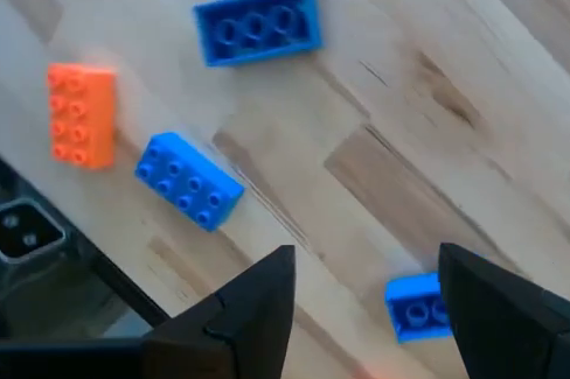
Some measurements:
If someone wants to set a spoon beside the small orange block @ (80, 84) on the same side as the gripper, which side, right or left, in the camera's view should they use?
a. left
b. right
b
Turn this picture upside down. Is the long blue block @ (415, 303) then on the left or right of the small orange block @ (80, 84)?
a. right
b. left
b
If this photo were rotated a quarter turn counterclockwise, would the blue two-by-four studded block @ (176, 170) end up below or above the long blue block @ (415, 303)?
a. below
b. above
a
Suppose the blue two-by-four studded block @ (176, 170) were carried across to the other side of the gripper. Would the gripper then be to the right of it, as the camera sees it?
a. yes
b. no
b
